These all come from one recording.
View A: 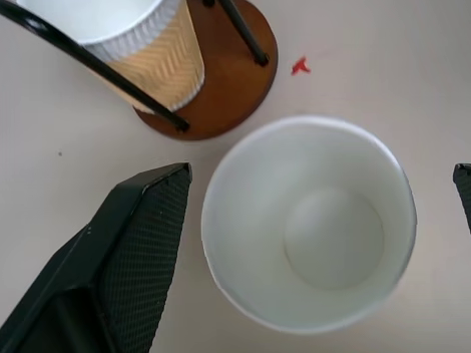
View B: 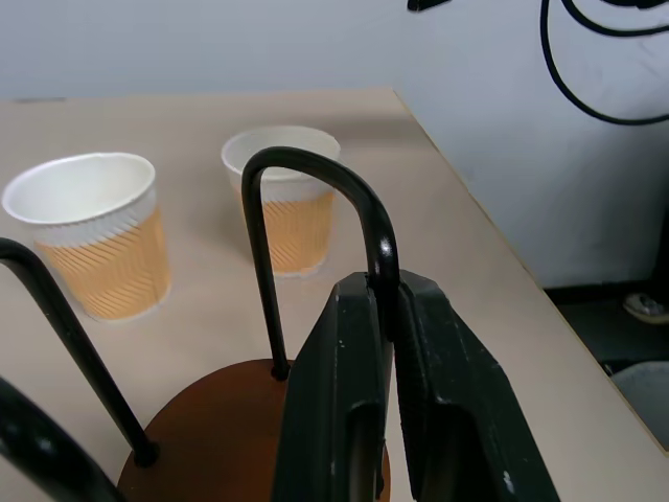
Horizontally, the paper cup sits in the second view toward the left.
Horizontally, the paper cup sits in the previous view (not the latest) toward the right.
